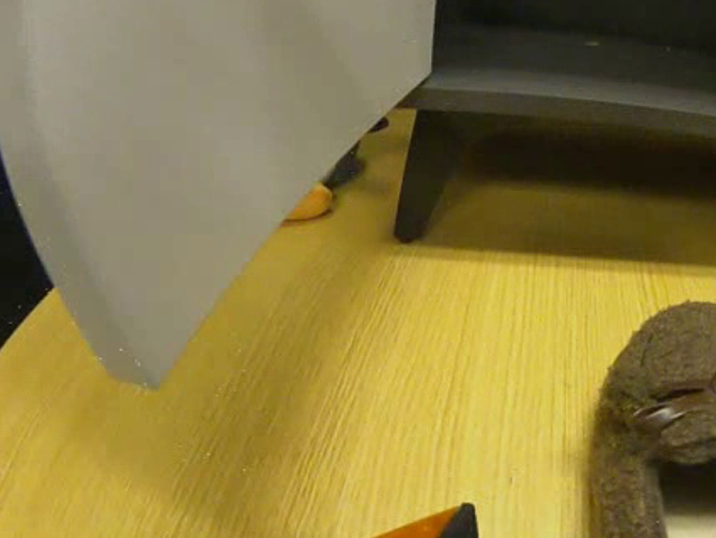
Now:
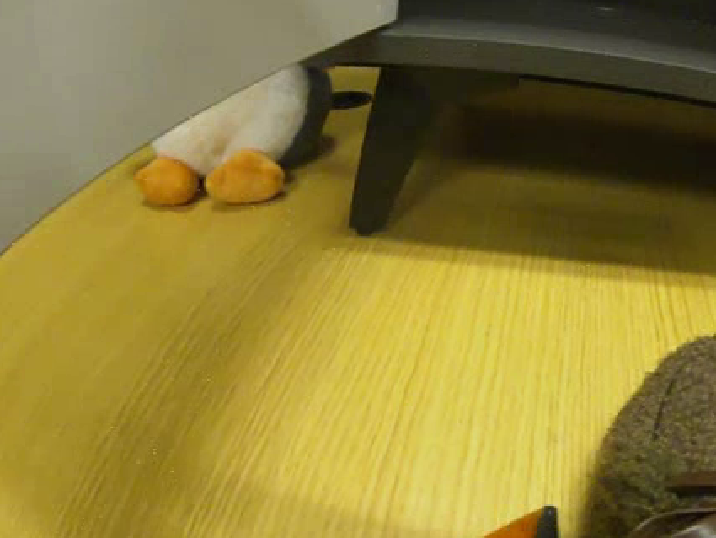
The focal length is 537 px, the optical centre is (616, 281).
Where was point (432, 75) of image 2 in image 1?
[460, 118]
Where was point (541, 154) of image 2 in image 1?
[544, 169]
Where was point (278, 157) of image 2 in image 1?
[324, 180]
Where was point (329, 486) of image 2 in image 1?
[406, 429]
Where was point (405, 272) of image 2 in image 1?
[443, 271]
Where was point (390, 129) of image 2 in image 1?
[426, 161]
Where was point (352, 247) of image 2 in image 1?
[398, 252]
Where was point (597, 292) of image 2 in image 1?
[596, 282]
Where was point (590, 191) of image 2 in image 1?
[586, 200]
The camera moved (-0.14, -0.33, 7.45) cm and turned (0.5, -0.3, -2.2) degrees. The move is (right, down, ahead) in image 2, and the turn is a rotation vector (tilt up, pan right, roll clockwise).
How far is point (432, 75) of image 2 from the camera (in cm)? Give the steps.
Same point in image 1: (460, 118)
Lens distortion: too large to triangulate
Estimated depth ≈ 22.1 cm
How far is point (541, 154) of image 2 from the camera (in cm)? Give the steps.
Same point in image 1: (544, 169)
Lens distortion: too large to triangulate
Estimated depth ≈ 38.0 cm
